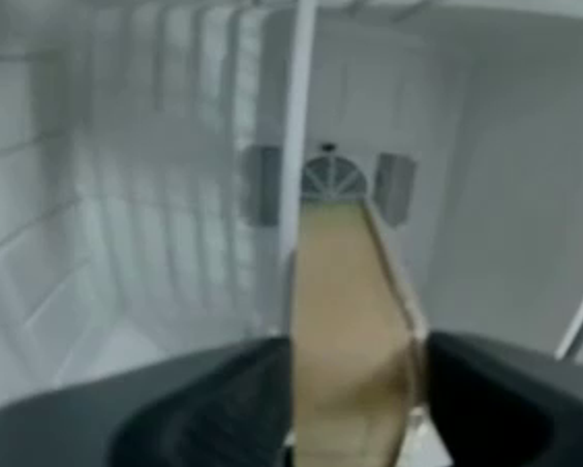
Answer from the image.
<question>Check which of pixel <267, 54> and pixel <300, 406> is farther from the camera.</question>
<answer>Pixel <267, 54>.</answer>
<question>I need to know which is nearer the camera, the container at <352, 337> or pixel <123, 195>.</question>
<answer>The container at <352, 337>.</answer>
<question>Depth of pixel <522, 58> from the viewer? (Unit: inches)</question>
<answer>6.8 inches.</answer>
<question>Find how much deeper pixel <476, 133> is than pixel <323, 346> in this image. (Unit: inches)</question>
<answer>5.8 inches.</answer>
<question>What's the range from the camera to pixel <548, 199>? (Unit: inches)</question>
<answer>6.8 inches.</answer>
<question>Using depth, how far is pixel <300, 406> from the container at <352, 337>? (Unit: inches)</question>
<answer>1.2 inches.</answer>
